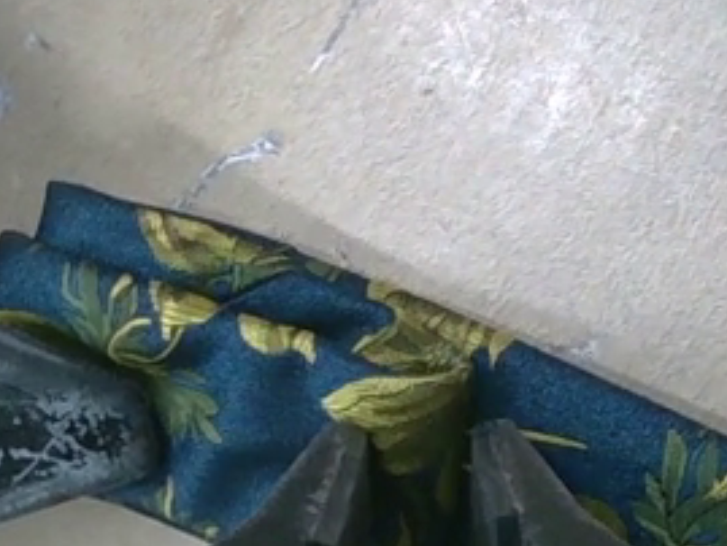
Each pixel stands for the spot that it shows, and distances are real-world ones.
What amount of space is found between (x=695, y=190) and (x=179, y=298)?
0.221ft

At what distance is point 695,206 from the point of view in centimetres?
14.5

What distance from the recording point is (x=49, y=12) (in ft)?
0.632

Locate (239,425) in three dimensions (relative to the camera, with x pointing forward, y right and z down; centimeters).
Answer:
(15.1, -1.6, 2.0)

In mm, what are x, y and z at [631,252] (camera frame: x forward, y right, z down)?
(149, 34, -2)

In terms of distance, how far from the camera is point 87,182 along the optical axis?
19.0 cm

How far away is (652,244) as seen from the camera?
14.7cm

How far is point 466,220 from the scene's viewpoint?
0.159m

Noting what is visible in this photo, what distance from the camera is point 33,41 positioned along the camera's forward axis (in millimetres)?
194

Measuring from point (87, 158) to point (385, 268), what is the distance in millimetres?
56

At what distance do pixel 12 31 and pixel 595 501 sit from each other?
0.122m

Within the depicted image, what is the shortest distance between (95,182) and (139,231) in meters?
0.029

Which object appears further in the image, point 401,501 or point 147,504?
point 147,504

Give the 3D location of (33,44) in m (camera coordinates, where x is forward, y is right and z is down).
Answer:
(0.194, -0.053, -0.037)

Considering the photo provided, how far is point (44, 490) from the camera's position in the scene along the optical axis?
15.9 cm

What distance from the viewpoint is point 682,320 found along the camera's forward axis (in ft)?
0.478

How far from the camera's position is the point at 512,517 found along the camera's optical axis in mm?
110

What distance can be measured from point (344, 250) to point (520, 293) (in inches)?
1.07

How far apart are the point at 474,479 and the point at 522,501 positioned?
0.082 feet
